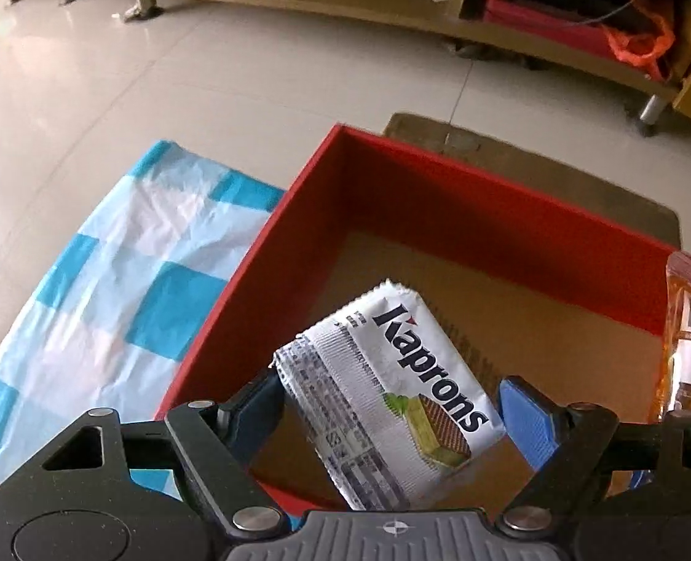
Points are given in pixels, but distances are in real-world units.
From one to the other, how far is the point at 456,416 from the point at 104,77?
948mm

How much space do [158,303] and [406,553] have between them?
0.231 metres

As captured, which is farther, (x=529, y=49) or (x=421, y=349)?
(x=529, y=49)

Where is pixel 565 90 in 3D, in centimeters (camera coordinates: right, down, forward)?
(42.0, -37.4, 77.0)

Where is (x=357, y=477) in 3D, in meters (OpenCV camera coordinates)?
(0.003, 0.057, 0.126)

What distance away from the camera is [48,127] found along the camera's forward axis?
2.352 ft

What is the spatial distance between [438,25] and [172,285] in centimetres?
63.9

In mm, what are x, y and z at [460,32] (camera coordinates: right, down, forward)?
(181, -412, 666)

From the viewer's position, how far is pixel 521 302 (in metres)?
0.264

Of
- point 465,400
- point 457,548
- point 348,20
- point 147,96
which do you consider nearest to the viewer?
point 457,548

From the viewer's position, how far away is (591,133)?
71.7cm

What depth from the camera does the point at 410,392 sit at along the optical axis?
13.3cm

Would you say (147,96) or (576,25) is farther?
(147,96)

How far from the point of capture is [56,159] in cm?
67.4

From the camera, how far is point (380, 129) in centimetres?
69.7

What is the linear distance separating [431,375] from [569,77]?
2.949ft

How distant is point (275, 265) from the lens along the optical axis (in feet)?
0.697

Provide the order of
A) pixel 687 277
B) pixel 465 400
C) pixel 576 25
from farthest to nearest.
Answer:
pixel 576 25, pixel 687 277, pixel 465 400

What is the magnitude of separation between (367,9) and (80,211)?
0.562m

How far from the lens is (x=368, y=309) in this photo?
14.2cm

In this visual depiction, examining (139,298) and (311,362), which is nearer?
(311,362)

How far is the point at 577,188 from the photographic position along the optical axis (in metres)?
0.338

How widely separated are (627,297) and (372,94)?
0.603 m
